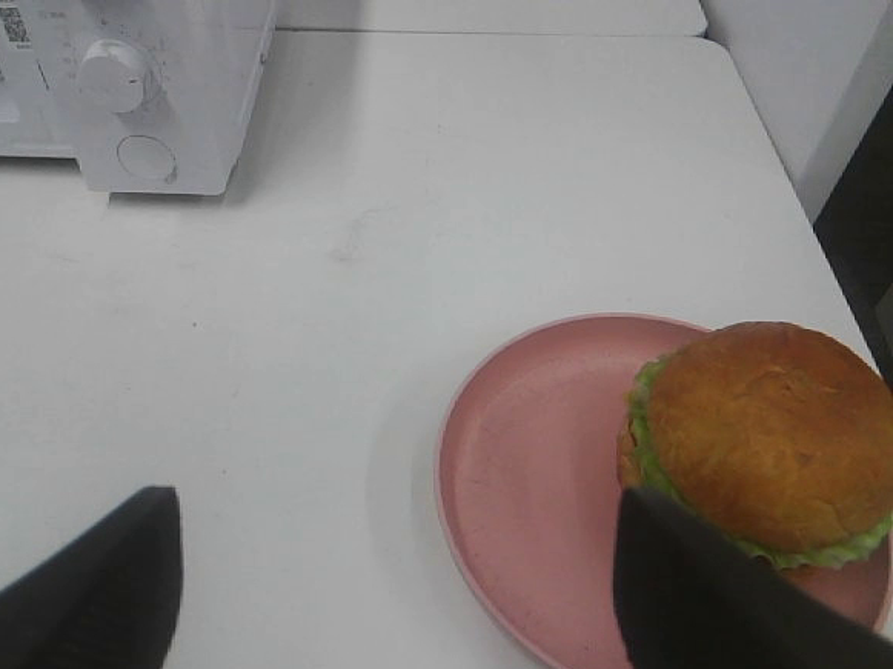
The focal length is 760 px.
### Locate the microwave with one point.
142,93

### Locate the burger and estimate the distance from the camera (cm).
761,431, 27.9 cm

